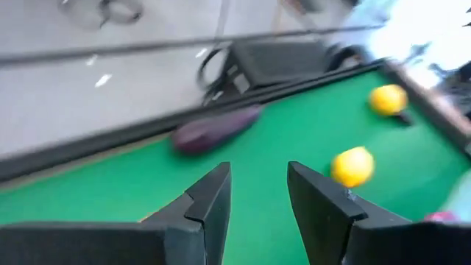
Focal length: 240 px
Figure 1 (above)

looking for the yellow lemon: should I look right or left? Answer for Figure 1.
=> right
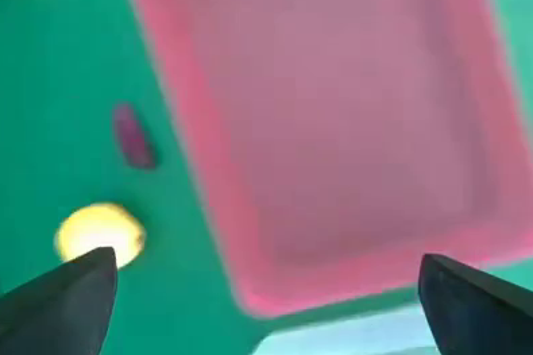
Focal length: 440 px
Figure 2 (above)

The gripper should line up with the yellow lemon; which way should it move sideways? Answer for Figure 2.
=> left
